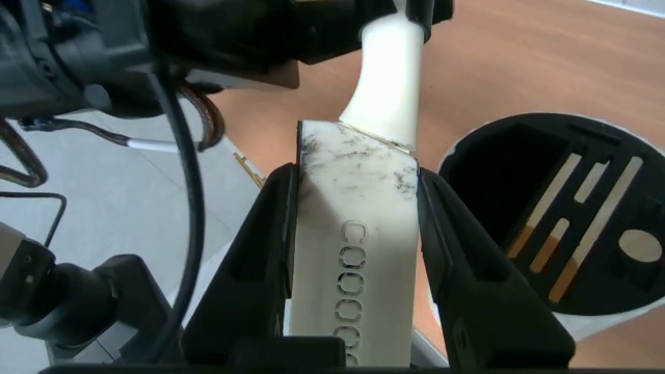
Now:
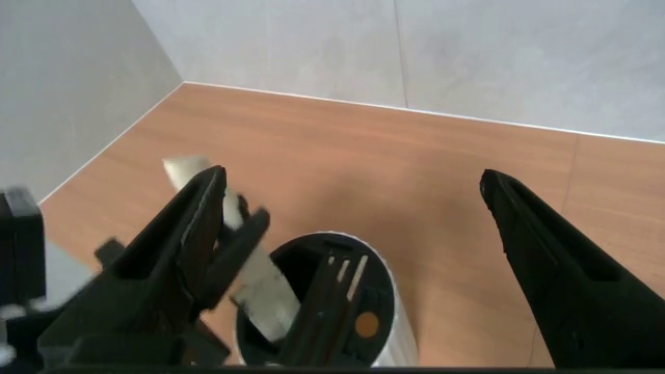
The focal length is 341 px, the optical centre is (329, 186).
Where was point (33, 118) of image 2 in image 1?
out of view
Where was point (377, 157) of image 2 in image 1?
[562, 62]
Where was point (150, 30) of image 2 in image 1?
out of view
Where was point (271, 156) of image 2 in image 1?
hidden
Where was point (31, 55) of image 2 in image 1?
out of view
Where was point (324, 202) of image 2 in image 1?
[482, 102]
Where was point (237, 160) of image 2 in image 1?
hidden
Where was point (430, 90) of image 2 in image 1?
out of view
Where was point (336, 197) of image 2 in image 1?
[498, 100]
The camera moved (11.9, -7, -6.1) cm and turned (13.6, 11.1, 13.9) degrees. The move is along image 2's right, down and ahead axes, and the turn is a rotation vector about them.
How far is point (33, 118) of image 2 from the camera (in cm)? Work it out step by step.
In image 1: out of view, so can't triangulate
Depth by eye ≈ 85.4 cm
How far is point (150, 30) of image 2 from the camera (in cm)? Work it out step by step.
In image 1: out of view, so can't triangulate
Depth by eye ≈ 102.2 cm
